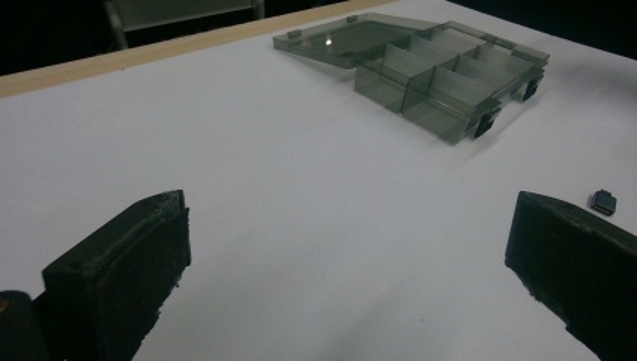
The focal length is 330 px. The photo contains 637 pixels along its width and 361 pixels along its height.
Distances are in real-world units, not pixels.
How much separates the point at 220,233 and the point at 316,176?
86 mm

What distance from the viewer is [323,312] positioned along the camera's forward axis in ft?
0.602

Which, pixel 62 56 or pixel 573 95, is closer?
pixel 573 95

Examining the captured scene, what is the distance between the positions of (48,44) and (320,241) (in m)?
1.388

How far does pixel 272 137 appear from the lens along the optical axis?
0.291 meters

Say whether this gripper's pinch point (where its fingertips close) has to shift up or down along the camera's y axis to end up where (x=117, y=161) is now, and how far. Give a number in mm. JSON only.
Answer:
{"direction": "up", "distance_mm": 22}

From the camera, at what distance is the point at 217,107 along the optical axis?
318mm

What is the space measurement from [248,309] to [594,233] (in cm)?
16.2

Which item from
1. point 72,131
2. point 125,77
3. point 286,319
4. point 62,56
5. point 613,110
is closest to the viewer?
point 286,319

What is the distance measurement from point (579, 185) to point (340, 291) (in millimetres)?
235

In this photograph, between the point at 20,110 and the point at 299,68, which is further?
the point at 299,68

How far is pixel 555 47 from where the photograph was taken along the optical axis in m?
0.501

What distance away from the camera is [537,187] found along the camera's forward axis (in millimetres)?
272

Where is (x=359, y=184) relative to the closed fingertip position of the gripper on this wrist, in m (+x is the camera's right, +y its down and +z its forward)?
(0.023, -0.005, 0.143)

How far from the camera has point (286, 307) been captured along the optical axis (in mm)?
184

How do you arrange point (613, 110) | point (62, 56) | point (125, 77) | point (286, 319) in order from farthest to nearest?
point (62, 56), point (613, 110), point (125, 77), point (286, 319)

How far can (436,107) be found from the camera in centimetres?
29.0

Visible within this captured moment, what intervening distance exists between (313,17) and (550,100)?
0.365 m

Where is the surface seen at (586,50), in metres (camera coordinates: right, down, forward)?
(0.416, -0.202, 0.502)

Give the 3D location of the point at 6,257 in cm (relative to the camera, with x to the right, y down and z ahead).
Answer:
(-18.5, 4.6, 19.2)

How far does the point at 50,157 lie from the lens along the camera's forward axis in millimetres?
253

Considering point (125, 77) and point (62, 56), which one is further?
point (62, 56)

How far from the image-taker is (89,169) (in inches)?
9.74

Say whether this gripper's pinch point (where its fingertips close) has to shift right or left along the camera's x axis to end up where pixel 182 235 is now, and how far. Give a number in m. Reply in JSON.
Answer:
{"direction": "left", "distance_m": 0.043}

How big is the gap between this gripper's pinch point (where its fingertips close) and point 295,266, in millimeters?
103

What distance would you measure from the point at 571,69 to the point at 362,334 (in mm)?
484

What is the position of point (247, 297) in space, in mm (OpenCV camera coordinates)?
(-41, 67, 187)
